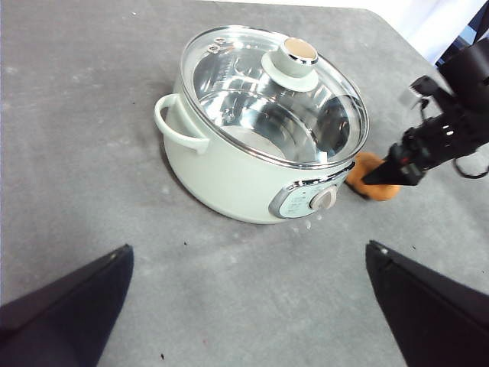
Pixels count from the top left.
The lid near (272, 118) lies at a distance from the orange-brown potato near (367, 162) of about 6.3 in.
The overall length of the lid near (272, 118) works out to 9.3 in.
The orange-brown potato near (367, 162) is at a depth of 20.8 in.
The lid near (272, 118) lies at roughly 20.7 in from the camera.
